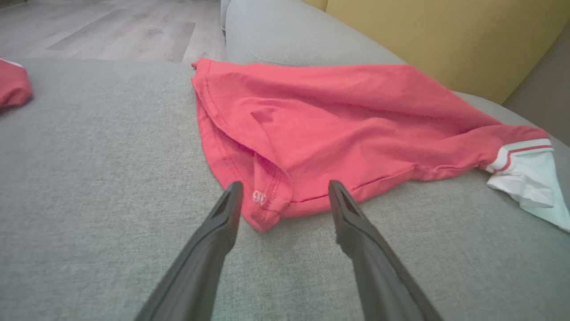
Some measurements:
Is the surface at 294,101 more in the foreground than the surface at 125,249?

No.

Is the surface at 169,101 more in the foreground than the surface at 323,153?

No.

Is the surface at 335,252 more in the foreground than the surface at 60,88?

Yes.

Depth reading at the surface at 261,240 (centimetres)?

I'd estimate 13.9 centimeters.

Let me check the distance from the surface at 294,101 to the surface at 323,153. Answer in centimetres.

Best guess: 9.2 centimeters.

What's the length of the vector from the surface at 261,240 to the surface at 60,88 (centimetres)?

Best guess: 27.9 centimeters.

